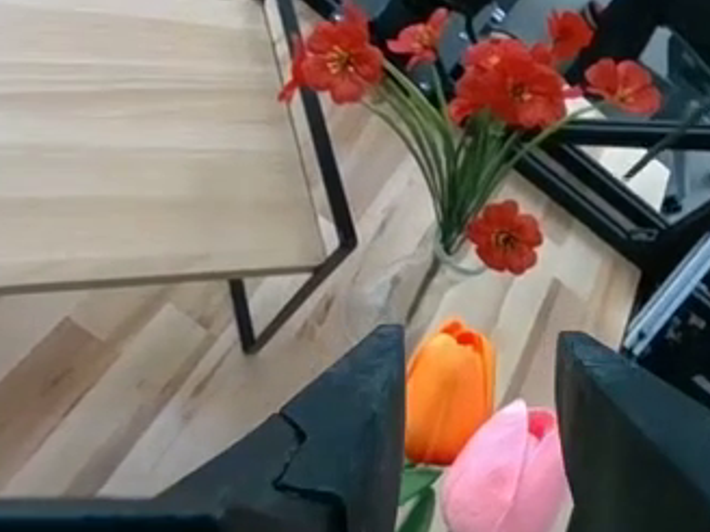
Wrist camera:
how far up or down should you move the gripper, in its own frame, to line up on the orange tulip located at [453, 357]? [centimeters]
Down: 5.2 cm.

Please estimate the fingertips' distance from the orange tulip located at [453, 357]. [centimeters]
About 10.8 cm.

